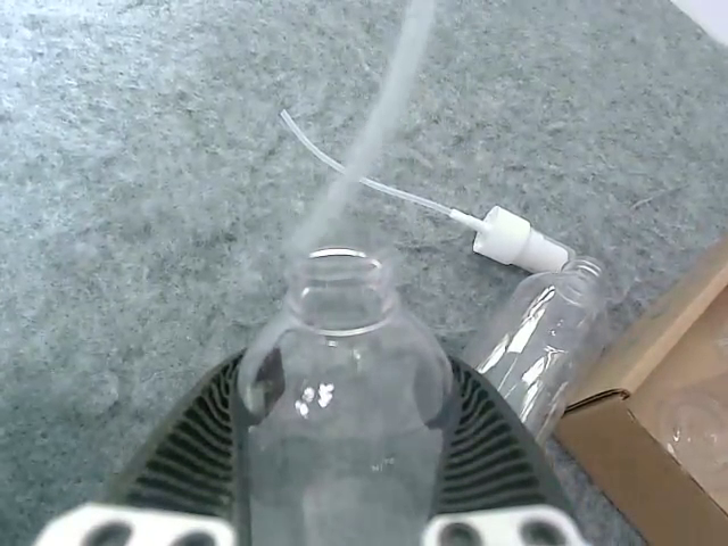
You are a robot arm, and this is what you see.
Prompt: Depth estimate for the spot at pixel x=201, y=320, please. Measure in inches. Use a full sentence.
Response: The depth at the spot at pixel x=201, y=320 is 7.8 in.

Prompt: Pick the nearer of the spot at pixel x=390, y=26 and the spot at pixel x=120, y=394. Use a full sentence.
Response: Between the spot at pixel x=390, y=26 and the spot at pixel x=120, y=394, the one that comes first in depth is the spot at pixel x=120, y=394.

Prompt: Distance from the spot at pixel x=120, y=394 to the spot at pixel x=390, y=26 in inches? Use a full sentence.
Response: The distance of the spot at pixel x=390, y=26 from the spot at pixel x=120, y=394 is about 9.4 in.

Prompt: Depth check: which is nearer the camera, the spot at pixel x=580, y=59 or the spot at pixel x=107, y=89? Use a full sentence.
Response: Of the spot at pixel x=580, y=59 and the spot at pixel x=107, y=89, the shallower in depth is the spot at pixel x=107, y=89.

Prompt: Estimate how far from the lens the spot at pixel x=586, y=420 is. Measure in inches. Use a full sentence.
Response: In camera coordinates, the spot at pixel x=586, y=420 has a depth of 7.0 in.

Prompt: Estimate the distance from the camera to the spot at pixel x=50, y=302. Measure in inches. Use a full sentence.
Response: Along the camera's viewing axis, the spot at pixel x=50, y=302 is 7.5 in out.

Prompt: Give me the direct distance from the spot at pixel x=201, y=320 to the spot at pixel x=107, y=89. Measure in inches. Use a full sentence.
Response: Measured in 3D, the distance from the spot at pixel x=201, y=320 to the spot at pixel x=107, y=89 is 5.0 in.

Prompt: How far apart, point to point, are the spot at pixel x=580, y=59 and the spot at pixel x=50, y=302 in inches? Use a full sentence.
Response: The spot at pixel x=580, y=59 and the spot at pixel x=50, y=302 sit about 12.3 in from each other.

